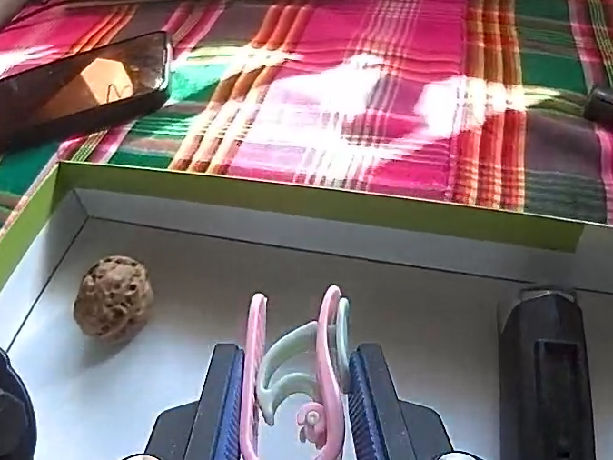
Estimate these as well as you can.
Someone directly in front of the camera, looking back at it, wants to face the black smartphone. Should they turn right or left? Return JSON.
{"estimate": "right"}

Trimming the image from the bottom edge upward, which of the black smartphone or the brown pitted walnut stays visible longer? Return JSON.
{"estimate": "the black smartphone"}

